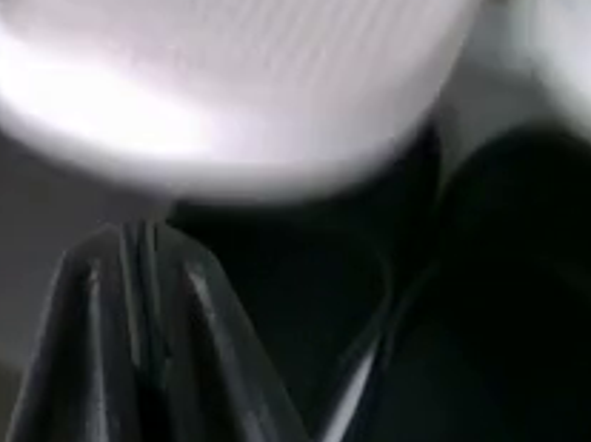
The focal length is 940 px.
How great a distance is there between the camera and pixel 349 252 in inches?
15.60

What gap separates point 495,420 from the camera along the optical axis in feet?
1.21

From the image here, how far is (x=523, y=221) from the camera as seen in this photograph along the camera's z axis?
1.325 ft

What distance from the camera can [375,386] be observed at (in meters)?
0.37

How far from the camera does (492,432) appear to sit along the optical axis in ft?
1.20

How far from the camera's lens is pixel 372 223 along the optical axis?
402 mm
